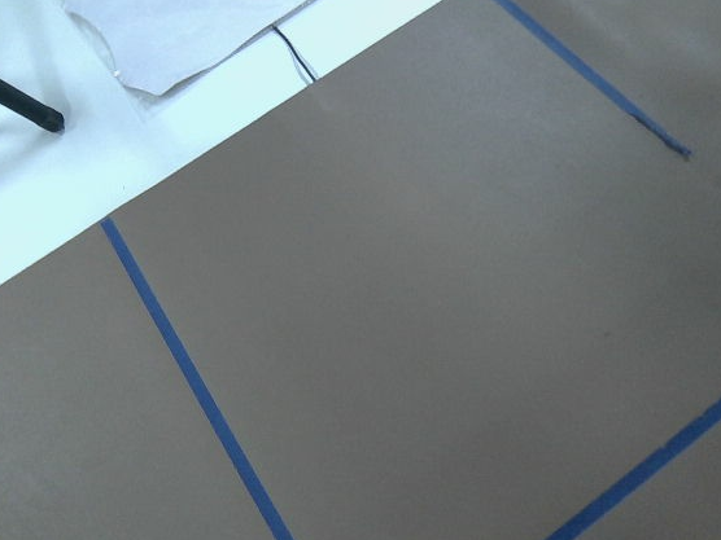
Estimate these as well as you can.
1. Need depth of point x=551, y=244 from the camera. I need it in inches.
17.9 in
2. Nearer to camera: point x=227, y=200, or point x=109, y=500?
Point x=109, y=500
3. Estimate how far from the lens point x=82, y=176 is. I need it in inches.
26.5 in
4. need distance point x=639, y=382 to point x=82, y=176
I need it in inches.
23.4 in
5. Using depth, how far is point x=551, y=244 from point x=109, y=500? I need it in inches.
14.5 in
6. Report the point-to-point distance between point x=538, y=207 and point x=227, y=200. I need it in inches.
9.9 in
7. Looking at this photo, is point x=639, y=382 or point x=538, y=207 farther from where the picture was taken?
Point x=538, y=207
